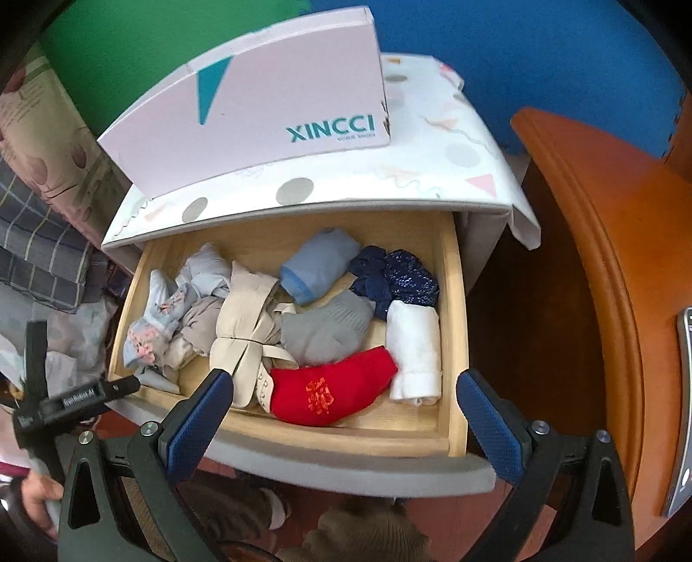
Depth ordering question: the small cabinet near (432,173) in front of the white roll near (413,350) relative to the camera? Yes.
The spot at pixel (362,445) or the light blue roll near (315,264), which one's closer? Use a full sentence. Weighing the light blue roll near (315,264) against the spot at pixel (362,445) for camera distance, the nearer is the spot at pixel (362,445).
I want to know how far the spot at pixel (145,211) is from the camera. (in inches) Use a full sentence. The distance between the lens and the spot at pixel (145,211) is 9.6 inches.
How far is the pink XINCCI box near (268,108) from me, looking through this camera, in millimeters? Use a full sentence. Along the camera's viewing axis, the pink XINCCI box near (268,108) is 164 millimeters out.
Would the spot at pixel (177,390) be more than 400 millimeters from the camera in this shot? No.
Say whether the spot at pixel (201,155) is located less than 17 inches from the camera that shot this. Yes.
